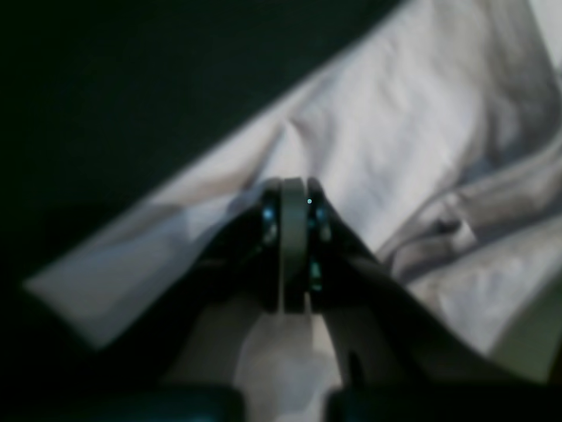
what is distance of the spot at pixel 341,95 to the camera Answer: 12.0 centimeters
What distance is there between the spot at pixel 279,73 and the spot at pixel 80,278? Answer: 9.5 centimeters
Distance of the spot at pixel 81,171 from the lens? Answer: 9.8 centimeters
